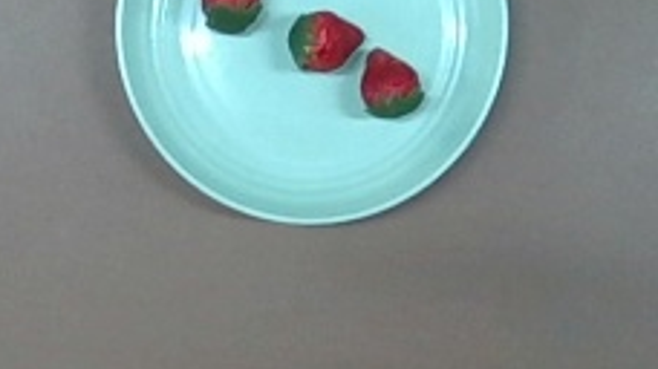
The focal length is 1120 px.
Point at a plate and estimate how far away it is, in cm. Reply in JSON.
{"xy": [284, 145], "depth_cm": 59.1}
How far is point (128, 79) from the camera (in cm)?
56.9
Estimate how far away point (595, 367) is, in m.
0.61
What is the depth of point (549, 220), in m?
0.60
